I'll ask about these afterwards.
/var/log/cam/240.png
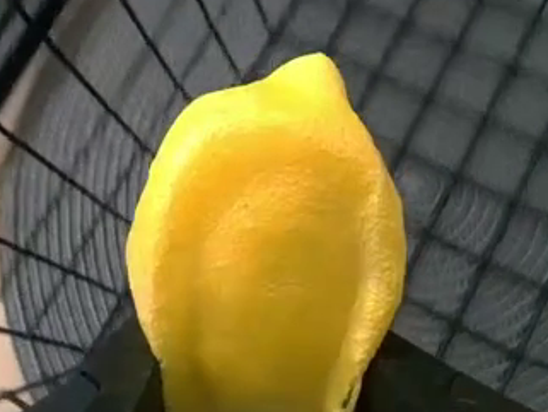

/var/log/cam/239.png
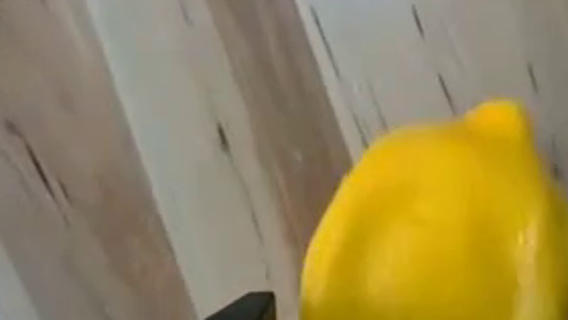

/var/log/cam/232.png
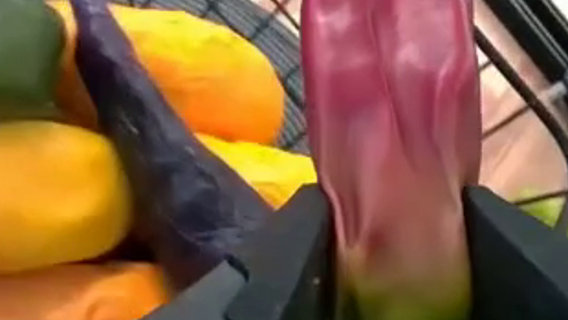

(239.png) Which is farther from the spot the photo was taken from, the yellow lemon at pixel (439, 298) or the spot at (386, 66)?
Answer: spot at (386, 66)
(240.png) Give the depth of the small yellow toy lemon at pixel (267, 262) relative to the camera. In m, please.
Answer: 0.080
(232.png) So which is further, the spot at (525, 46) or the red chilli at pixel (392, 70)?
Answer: spot at (525, 46)
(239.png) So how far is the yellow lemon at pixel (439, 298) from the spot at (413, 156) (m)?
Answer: 0.023
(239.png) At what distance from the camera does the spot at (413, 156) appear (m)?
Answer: 0.105
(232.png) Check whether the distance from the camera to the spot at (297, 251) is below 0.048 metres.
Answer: no
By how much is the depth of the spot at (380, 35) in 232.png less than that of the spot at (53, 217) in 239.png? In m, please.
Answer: 0.058
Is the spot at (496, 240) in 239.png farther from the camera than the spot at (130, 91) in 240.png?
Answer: no
